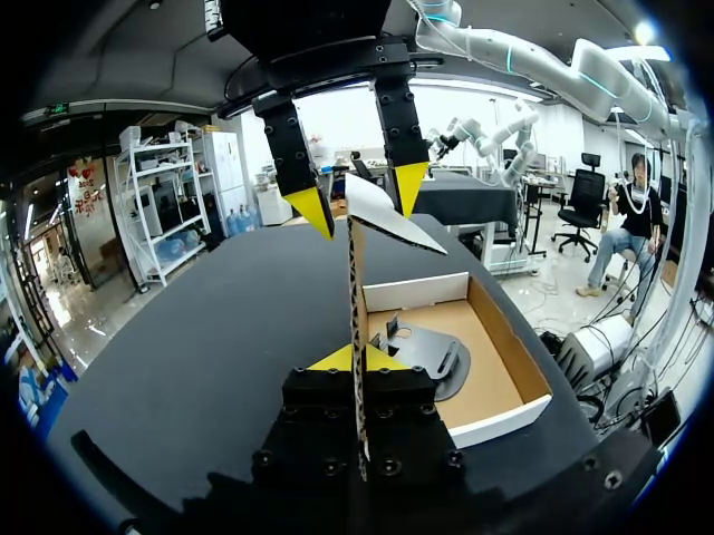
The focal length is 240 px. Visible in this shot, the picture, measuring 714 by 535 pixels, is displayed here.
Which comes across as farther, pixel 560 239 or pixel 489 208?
pixel 560 239

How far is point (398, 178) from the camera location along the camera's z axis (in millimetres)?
123

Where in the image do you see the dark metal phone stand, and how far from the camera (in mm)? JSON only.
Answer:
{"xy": [430, 354], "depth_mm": 200}

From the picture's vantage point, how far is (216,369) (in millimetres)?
215

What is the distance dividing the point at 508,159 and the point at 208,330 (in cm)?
217.1

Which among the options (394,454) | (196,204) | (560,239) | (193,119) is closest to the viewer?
(394,454)

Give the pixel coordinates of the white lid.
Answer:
(359, 280)

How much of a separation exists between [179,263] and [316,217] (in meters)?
3.33

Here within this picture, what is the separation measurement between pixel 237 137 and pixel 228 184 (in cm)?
114.2

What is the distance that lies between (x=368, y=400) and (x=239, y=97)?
0.16 m

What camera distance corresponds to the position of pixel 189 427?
13.9 centimetres

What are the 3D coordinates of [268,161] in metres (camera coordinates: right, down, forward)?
(-1.976, -2.196, 4.533)

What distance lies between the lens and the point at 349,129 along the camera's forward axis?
14.137 feet

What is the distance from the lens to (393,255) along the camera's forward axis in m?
0.45

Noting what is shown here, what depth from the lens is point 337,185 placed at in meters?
4.29

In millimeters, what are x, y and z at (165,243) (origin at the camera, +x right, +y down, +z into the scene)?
(-2554, -241, 2334)

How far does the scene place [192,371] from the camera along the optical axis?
208 mm

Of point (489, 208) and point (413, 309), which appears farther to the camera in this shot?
point (489, 208)

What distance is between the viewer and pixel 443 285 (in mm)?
280
